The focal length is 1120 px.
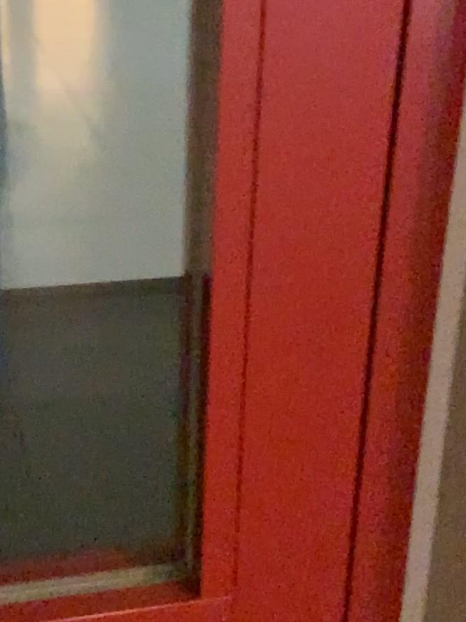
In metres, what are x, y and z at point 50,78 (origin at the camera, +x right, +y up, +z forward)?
(-0.53, 0.68, 3.22)

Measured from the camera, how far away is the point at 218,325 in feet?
1.97

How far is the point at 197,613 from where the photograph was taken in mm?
674

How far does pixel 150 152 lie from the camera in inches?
136

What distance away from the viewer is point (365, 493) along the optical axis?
671 mm

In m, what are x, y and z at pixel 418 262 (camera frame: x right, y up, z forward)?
(0.10, 0.03, 0.61)

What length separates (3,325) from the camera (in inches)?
132

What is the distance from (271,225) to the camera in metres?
0.58

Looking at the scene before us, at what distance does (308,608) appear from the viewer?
69cm

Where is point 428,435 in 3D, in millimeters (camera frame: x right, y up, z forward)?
(113, -72, 670)

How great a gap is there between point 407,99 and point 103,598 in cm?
33

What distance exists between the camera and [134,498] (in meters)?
2.67

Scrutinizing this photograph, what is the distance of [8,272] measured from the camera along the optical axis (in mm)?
3463
